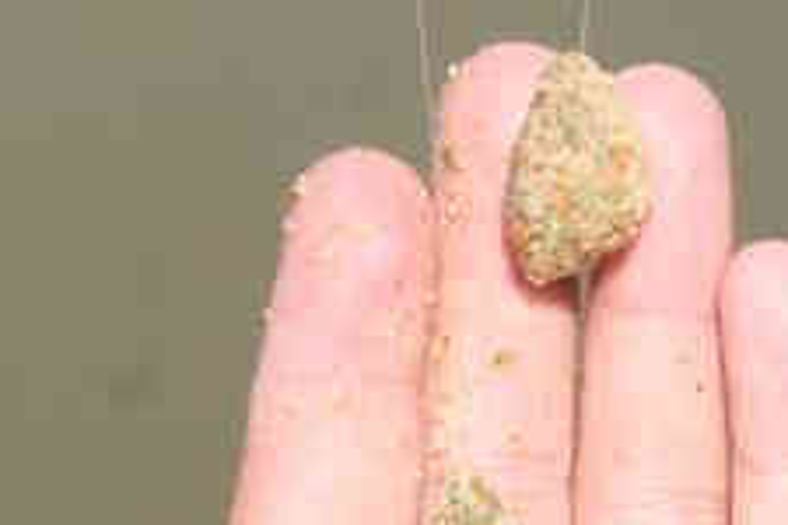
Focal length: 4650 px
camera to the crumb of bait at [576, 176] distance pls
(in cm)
I'd estimate 52.8 cm.
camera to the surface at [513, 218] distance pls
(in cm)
I'd estimate 53.0 cm.
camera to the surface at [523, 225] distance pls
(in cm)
I'd estimate 52.9 cm.
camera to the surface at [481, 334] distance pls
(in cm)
I'd estimate 53.8 cm.
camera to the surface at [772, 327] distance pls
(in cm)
I'd estimate 52.1 cm.
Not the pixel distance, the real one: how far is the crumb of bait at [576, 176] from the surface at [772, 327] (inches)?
About 1.1 in.
